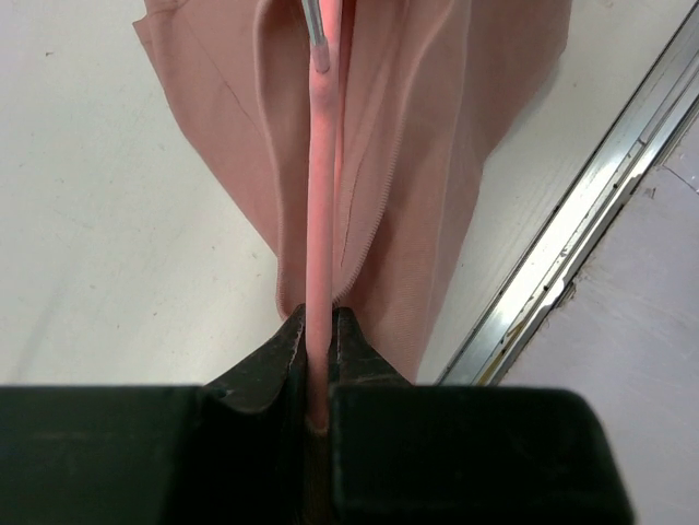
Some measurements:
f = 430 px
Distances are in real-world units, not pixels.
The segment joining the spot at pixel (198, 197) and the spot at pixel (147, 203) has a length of six centimetres.
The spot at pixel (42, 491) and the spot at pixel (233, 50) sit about forty-six centimetres from each other.
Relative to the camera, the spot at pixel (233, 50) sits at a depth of forty-two centimetres.
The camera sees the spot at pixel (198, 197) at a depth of forty-three centimetres.
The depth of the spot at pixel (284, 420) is seven centimetres.
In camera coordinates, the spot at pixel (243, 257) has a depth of forty-two centimetres.
